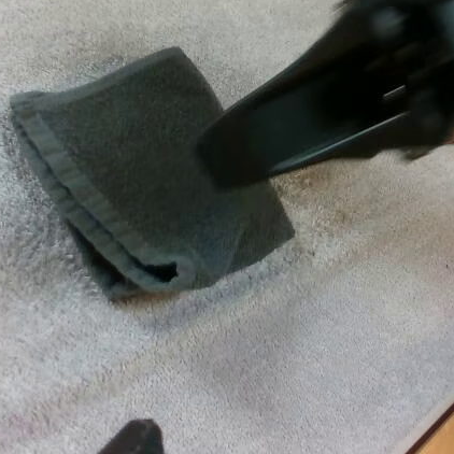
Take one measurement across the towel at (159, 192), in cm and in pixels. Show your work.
True span: about 14.4 cm
Opposite edges: (96, 81), (211, 284)
Span in the image = sqrt((211 - 96)^2 + (284 - 81)^2) = 233 px
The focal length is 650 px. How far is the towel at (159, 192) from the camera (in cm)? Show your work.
Distance from the camera = focal length * true span / span in the image = 650 * 14.4 / 233 = 40.2 cm
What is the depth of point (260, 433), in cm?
37.5
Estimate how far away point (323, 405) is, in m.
0.410
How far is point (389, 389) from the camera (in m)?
0.448
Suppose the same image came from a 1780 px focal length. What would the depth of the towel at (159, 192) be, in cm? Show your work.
Distance from the camera = focal length * true span / span in the image = 1780 * 14.4 / 233 = 110.0 cm
